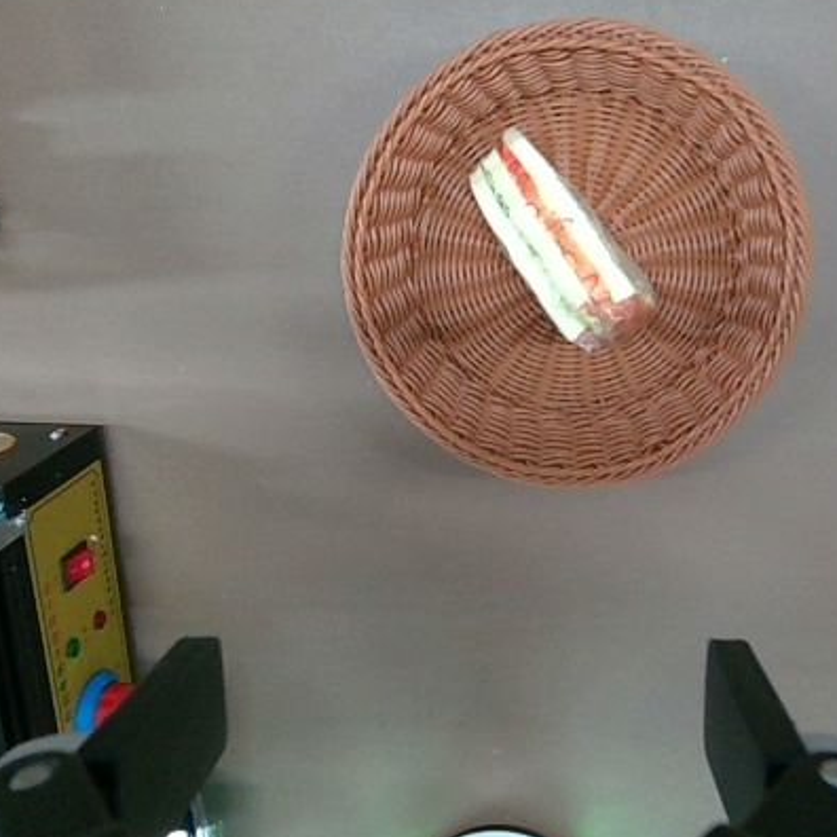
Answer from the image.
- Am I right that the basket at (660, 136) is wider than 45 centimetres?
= No.
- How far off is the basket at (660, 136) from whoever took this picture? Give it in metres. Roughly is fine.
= 0.53
